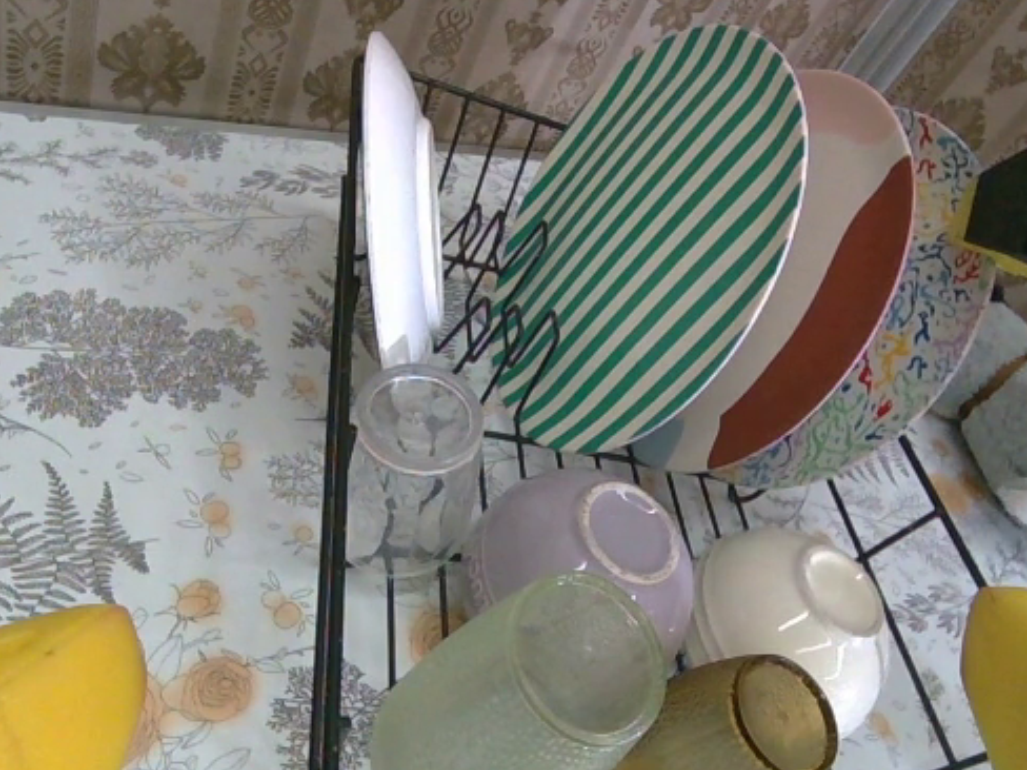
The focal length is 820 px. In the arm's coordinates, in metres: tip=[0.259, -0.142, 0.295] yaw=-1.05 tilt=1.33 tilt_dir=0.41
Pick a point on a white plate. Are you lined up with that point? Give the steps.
White plate: at (394, 188)
Spot straight below the gripper: below the picture
Offset right in the picture ≈ -0.016 m
Offset up in the picture ≈ 0.264 m
Picture right, in the arm's axes = (cos(yaw), sin(yaw)) = (cos(-1.05), sin(-1.05)) = (0.498, -0.867)
Picture up, in the arm's axes = (-sin(yaw), cos(yaw)) = (0.867, 0.498)
Move = offset right * picture right + offset up * picture up = -0.016 * (0.498, -0.867) + 0.264 * (0.867, 0.498) = (0.221, 0.145) m
New position = tip + move = (0.259, -0.142) + (0.221, 0.145) = (0.480, 0.003) m
Length of the move = sqrt(0.221^2 + 0.145^2) = 0.264 m
Lined up (within 0.02 m)? 0.264 >= 0.02, so no
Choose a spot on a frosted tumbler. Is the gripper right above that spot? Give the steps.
Frosted tumbler: at (514, 703)
Spot straight below the gripper: below the picture
Offset right in the picture ≈ 0.058 m
Offset up in the picture ≈ 0.065 m
Picture right, in the arm's axes = (cos(yaw), sin(yaw)) = (cos(-1.05), sin(-1.05)) = (0.498, -0.867)
Picture up, in the arm's axes = (-sin(yaw), cos(yaw)) = (0.867, 0.498)
Move = offset right * picture right + offset up * picture up = 0.058 * (0.498, -0.867) + 0.065 * (0.867, 0.498) = (0.085, -0.018) m
New position = tip + move = (0.259, -0.142) + (0.085, -0.018) = (0.344, -0.160) m
Length of the move = sqrt(0.085^2 + (-0.018)^2) = 0.087 m
Lined up (within 0.02 m)? 0.087 >= 0.02, so no
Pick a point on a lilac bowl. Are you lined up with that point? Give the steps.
Lilac bowl: at (577, 556)
Spot straight below the gripper: below the picture
Offset right in the picture ≈ 0.103 m
Offset up in the picture ≈ 0.154 m
Picture right, in the arm's axes = (cos(yaw), sin(yaw)) = (cos(-1.05), sin(-1.05)) = (0.498, -0.867)
Picture up, in the arm's axes = (-sin(yaw), cos(yaw)) = (0.867, 0.498)
Move = offset right * picture right + offset up * picture up = 0.103 * (0.498, -0.867) + 0.154 * (0.867, 0.498) = (0.185, -0.013) m
New position = tip + move = (0.259, -0.142) + (0.185, -0.013) = (0.444, -0.155) m
Length of the move = sqrt(0.185^2 + (-0.013)^2) = 0.185 m
Lined up (within 0.02 m)? 0.185 >= 0.02, so no
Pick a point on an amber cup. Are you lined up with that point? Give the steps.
Amber cup: at (731, 745)
Spot straight below the gripper: below the picture
Offset right in the picture ≈ 0.163 m
Offset up in the picture ≈ 0.084 m
Picture right, in the arm's axes = (cos(yaw), sin(yaw)) = (cos(-1.05), sin(-1.05)) = (0.498, -0.867)
Picture up, in the arm's axes = (-sin(yaw), cos(yaw)) = (0.867, 0.498)
Move = offset right * picture right + offset up * picture up = 0.163 * (0.498, -0.867) + 0.084 * (0.867, 0.498) = (0.154, -0.099) m
New position = tip + move = (0.259, -0.142) + (0.154, -0.099) = (0.413, -0.241) m
Length of the move = sqrt(0.154^2 + (-0.099)^2) = 0.183 m
Lined up (within 0.02 m)? 0.183 >= 0.02, so no
